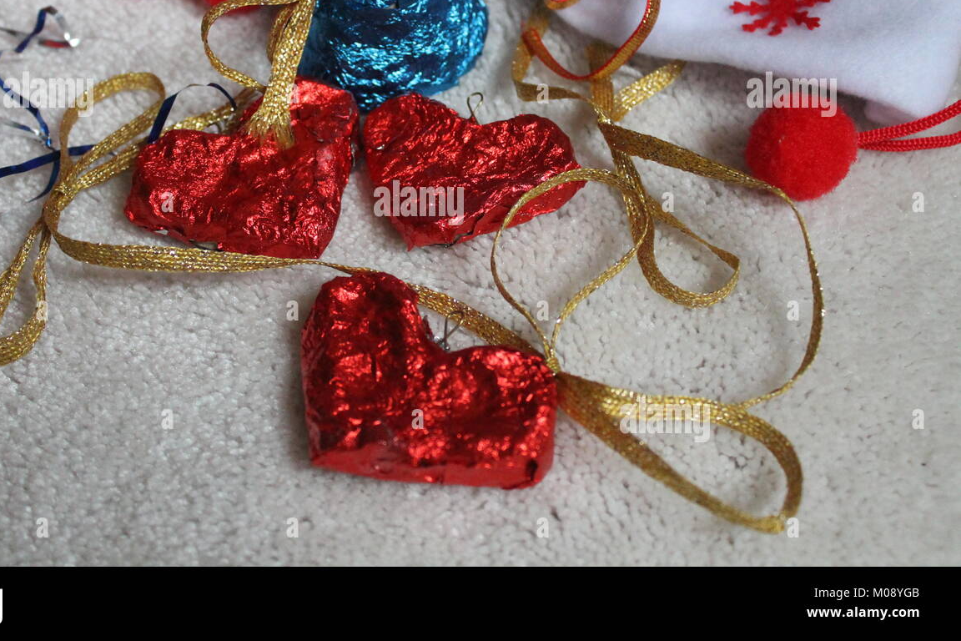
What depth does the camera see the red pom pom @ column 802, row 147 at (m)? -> approximately 0.441 m
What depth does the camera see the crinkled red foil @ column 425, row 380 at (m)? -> approximately 0.400 m
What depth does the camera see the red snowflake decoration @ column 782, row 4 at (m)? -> approximately 0.471 m
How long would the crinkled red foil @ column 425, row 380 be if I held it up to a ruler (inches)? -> approximately 3.0 in
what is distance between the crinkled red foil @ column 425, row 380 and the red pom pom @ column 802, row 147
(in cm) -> approximately 13.9 cm
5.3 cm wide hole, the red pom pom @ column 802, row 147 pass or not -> yes
